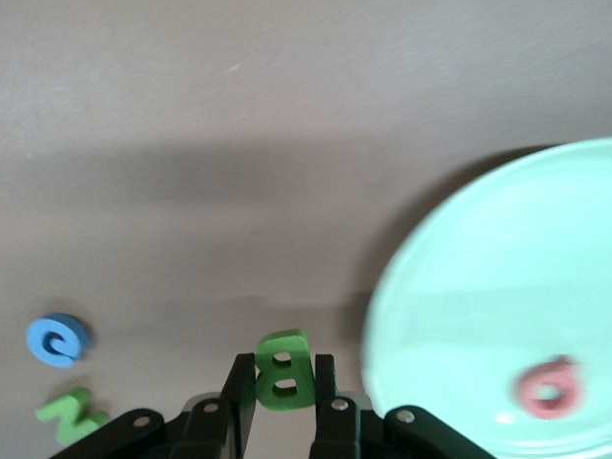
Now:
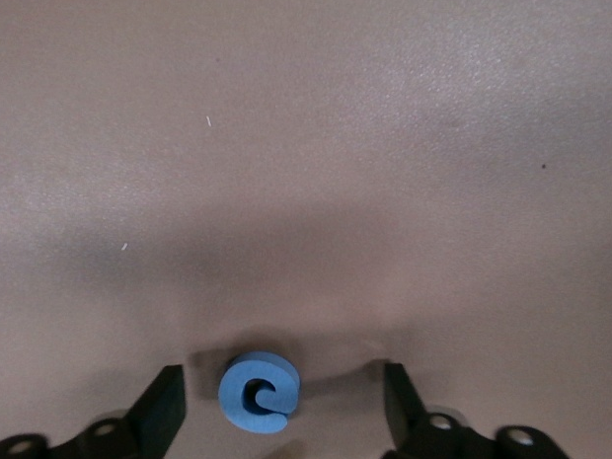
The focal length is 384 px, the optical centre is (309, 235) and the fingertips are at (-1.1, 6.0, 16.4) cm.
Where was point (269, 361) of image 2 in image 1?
[61, 322]
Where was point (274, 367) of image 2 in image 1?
[64, 326]
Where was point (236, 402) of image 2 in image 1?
[38, 343]
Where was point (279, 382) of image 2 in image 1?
[67, 336]
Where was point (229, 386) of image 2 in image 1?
[33, 332]
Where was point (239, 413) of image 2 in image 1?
[40, 350]
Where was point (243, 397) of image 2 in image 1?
[43, 341]
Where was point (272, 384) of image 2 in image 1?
[62, 337]
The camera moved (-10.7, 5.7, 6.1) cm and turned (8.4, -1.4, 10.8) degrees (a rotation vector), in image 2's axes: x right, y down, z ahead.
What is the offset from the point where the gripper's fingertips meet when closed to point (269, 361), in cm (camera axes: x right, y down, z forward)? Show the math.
In image 1: (61, 322)
Lens distortion: small
With the camera's turn undone = (61, 322) rotated by (-8.4, 1.4, -10.8) degrees = (88, 428)
Parallax in x = 88 - 269 = -181 px
Pixels from centre = 88 - 309 = -221 px
Depth = (focal length * move right - pixels from centre * move ahead) / parallax = (384 * (-10.7) - (-221) * 6.1) / (-181) = (-4108.8 - (-1348.1)) / (-181) = -2760.7 / (-181) = 15.3 cm
Right of the camera = (x - centre x) * depth / focal length = (269 - 309) * 15.3 / 384 = -1.6 cm
Down from the camera = (y - centre y) * depth / focal length = (361 - 235) * 15.3 / 384 = 5.0 cm
Offset = (right, down, depth) - fingertips = (-1.6, 5.0, 15.3) - (-1.1, 6.0, 16.4) = (-0.5, -1.0, -1.1) cm
If I closed now, would that point be between the fingertips? maybe
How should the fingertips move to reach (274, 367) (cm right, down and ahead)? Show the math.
In image 1: (64, 326)
Lens distortion: small
With the camera's turn undone = (64, 326) rotated by (-8.4, 1.4, -10.8) degrees = (91, 432)
Parallax in x = 91 - 274 = -183 px
Pixels from centre = 91 - 309 = -218 px
Depth = (focal length * move right - pixels from centre * move ahead) / parallax = (384 * (-10.7) - (-218) * 6.1) / (-183) = (-4108.8 - (-1329.8)) / (-183) = -2779 / (-183) = 15.2 cm
Right of the camera = (x - centre x) * depth / focal length = (274 - 309) * 15.2 / 384 = -1.4 cm
Down from the camera = (y - centre y) * depth / focal length = (367 - 235) * 15.2 / 384 = 5.2 cm
Offset = (right, down, depth) - fingertips = (-1.4, 5.2, 15.2) - (-1.1, 6.0, 16.4) = (-0.3, -0.8, -1.2) cm
If I closed now, would that point be between the fingertips? yes
